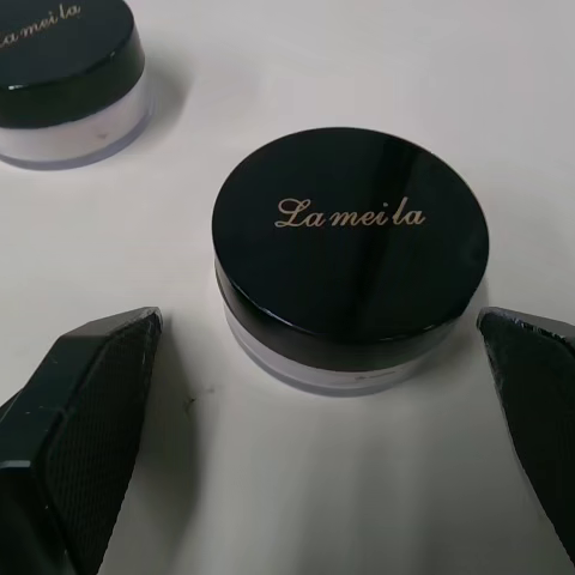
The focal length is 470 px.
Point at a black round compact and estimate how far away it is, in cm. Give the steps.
Position in the image: (351, 236)
Opposite edges: (216, 261), (486, 261)
Apparent size = 486 − 216 = 270 px
Real size ≈ 5.0 cm
Distance from the camera = focal length × real size / apparent size = 470 × 5.0 / 270 = 8.7 cm
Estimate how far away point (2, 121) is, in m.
0.12
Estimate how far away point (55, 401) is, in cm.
6.1
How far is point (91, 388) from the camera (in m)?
0.07
